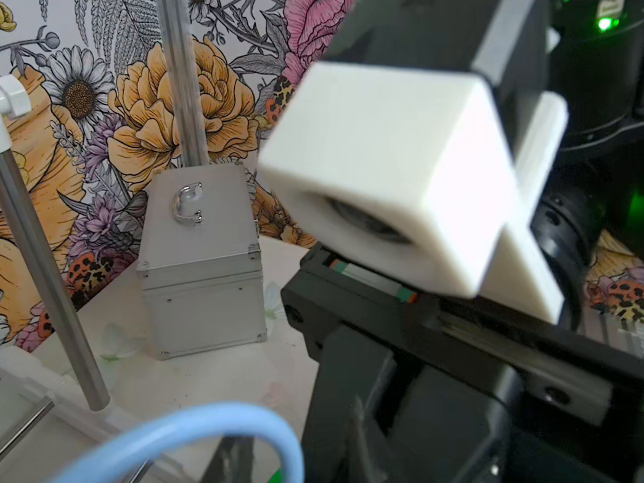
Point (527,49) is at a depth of 6 cm.
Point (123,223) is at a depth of 75 cm.
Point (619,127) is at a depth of 15 cm.
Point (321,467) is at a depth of 11 cm.
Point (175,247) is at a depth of 55 cm.
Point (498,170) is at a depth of 6 cm.
